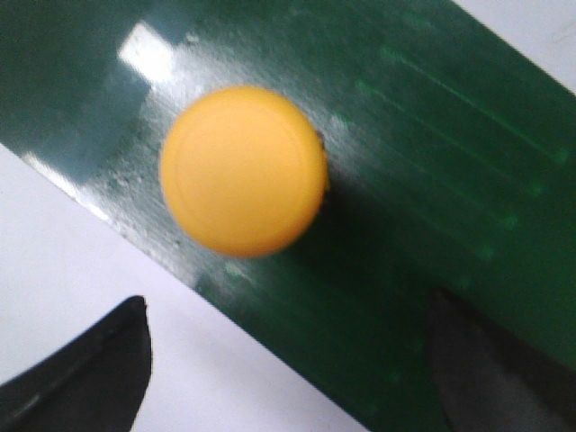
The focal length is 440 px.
The width across the yellow button @ (245, 168) works out to 35 mm.
